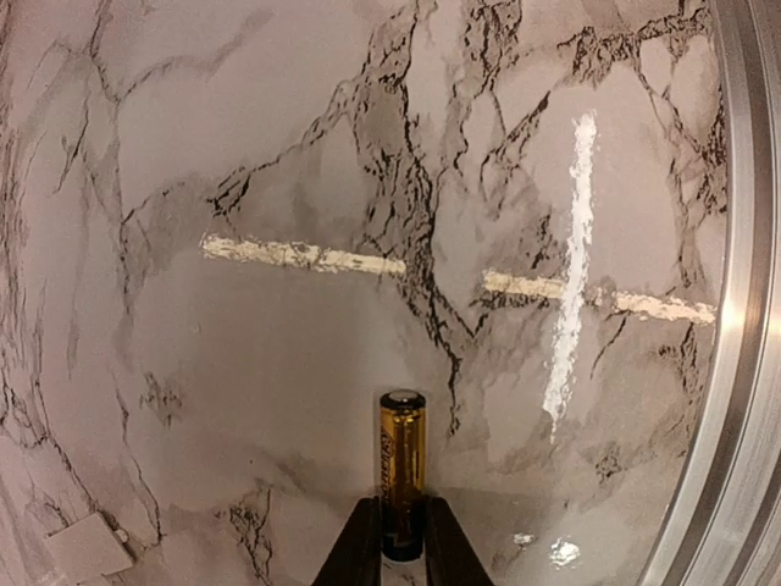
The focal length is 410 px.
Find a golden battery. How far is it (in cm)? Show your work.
Pixel: (403, 408)
Endpoints: (381, 475), (424, 475)
Size in pixels = 424 − 381 = 43 px
Real size ≈ 1.0 cm
Depth = focal length × real size / size in pixels = 410 × 1.0 / 43 = 9.5 cm
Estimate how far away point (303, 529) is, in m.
0.100
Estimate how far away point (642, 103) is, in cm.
8.3
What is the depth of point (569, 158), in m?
0.086
